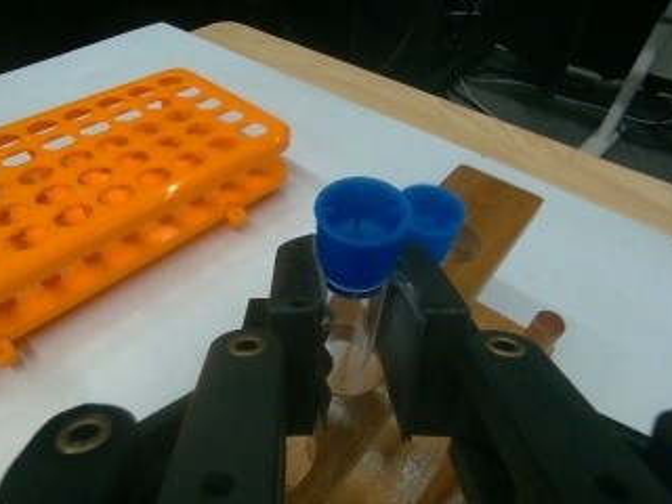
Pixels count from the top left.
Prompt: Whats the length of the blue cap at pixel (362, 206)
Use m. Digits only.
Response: 0.021

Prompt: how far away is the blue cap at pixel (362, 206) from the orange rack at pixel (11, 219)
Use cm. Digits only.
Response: 21.3

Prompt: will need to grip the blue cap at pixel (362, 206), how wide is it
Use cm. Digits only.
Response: 1.3

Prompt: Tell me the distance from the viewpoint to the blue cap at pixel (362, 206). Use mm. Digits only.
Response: 77

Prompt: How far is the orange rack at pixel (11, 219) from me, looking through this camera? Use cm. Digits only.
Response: 22.4

